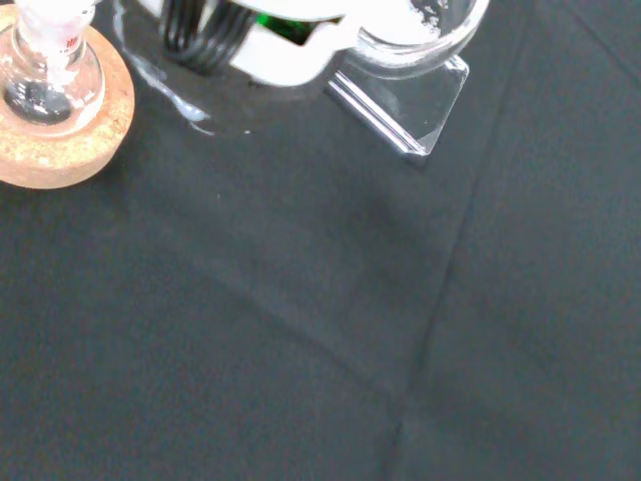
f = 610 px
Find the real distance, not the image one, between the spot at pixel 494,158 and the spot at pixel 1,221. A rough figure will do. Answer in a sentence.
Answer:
A string stretched from the spot at pixel 494,158 to the spot at pixel 1,221 would measure 33 cm.
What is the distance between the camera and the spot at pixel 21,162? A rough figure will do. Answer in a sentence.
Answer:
Seen from the camera, the spot at pixel 21,162 lies at a depth of 26 cm.
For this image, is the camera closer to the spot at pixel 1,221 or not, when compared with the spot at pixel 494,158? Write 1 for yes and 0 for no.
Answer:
1
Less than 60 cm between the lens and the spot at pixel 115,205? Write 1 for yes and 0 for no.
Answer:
1
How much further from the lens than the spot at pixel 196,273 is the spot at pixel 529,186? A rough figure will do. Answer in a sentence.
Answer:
The spot at pixel 529,186 is farther from the camera than the spot at pixel 196,273 by 15 cm.
